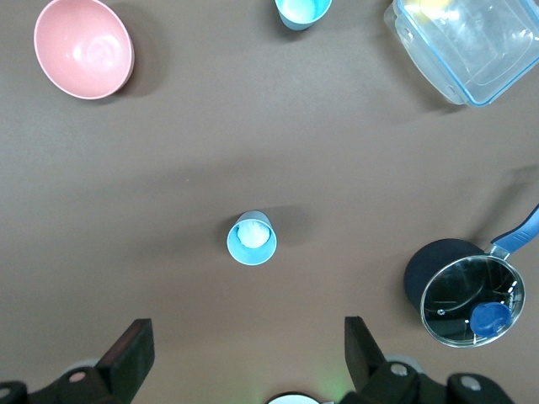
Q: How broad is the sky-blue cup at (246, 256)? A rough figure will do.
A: It measures about 8 centimeters.
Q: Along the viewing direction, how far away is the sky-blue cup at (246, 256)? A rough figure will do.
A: Looks like 54 centimeters.
